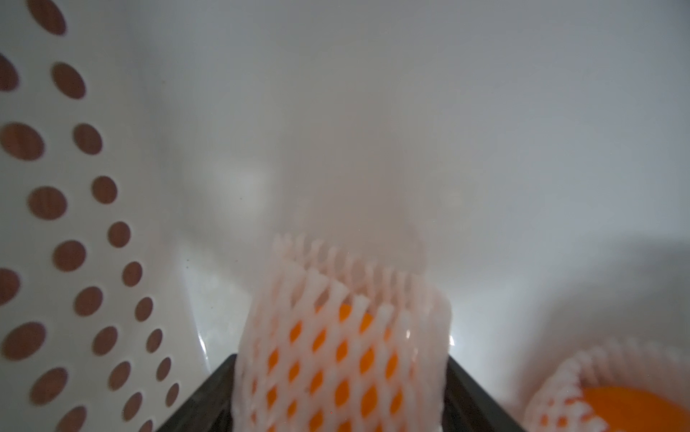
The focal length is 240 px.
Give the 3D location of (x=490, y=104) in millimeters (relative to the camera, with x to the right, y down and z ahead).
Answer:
(51, -37, 81)

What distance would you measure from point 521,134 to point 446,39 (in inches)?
1.55

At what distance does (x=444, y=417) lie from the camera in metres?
0.083

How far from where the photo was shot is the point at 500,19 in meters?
0.074

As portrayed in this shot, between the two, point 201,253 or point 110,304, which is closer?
point 110,304

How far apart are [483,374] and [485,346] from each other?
1.7 cm

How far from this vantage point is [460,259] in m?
0.102

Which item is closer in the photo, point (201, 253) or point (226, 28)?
point (226, 28)

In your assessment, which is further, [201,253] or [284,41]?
[201,253]

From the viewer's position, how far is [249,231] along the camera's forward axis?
0.106 meters

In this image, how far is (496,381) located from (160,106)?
18.9 cm

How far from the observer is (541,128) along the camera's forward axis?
0.268 feet

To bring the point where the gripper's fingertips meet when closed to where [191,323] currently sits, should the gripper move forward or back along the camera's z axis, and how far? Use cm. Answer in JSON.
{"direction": "forward", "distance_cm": 2.8}

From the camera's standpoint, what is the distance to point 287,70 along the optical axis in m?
0.084

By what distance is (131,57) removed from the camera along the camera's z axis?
8.5 centimetres

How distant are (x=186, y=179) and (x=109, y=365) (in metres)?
0.068

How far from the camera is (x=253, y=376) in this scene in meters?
0.070

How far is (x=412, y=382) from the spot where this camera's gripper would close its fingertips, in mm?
34

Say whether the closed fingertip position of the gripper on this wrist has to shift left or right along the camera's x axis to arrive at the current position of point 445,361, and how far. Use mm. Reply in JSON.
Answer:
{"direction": "right", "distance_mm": 37}

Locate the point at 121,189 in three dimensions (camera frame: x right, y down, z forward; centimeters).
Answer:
(-8.0, -1.2, 8.9)

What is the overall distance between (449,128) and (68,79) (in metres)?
0.120

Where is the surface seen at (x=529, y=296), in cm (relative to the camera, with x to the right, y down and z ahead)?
(8.2, 2.9, 10.3)

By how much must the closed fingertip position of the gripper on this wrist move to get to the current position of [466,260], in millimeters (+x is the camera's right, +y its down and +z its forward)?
(53, -36, 6)

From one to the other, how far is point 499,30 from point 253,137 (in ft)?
0.288

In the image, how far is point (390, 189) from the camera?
0.310ft
